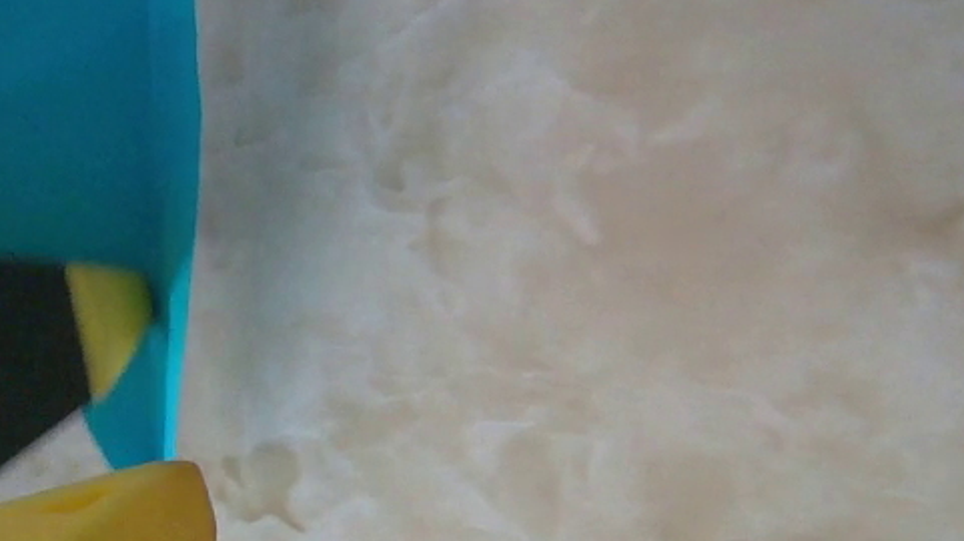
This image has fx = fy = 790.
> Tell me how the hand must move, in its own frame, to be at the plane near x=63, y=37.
14.5 centimetres to the left, 2.1 centimetres up, 14.4 centimetres forward
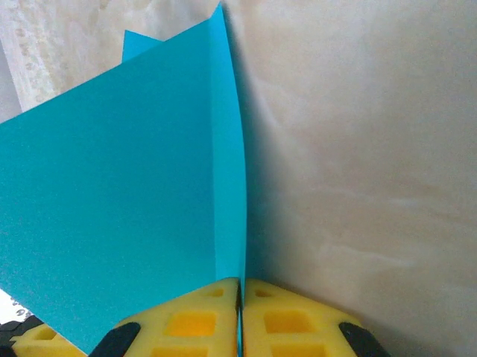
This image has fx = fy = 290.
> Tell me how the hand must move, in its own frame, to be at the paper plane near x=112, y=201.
3.9 centimetres to the left, 2.8 centimetres up, 0.8 centimetres forward
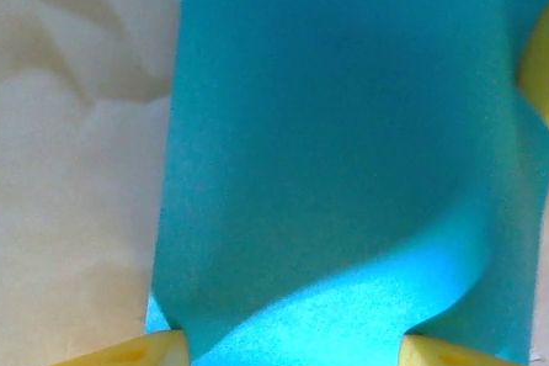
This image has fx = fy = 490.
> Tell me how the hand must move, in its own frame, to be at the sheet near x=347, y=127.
0.9 centimetres to the right, 4.4 centimetres up, 0.8 centimetres forward
